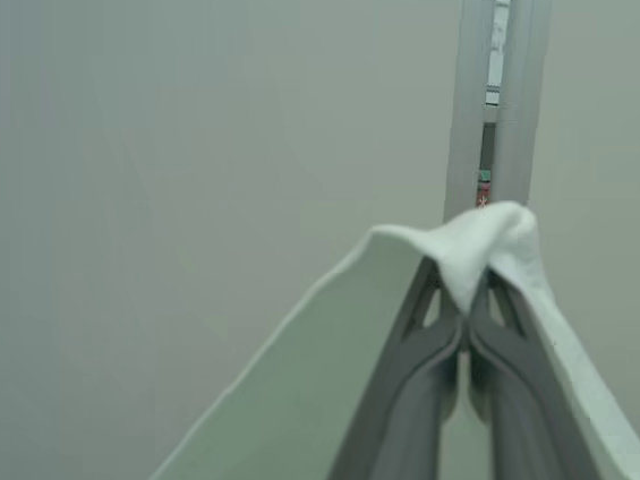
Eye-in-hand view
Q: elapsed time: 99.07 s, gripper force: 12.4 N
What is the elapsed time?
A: The elapsed time is 99.07 s.
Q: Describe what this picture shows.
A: A dark two-fingered gripper holds up a piece of plain pale cloth in front of a plain greyish background with upright grey posts.
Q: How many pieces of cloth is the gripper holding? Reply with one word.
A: One
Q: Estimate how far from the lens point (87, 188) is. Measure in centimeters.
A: Point (87, 188) sits about 49.2cm away.
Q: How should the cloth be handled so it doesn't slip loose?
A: Keep a firm pinch on the gathered fabric and move it slowly.
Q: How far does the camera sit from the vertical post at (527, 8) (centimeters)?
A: Roughly 48.1cm.
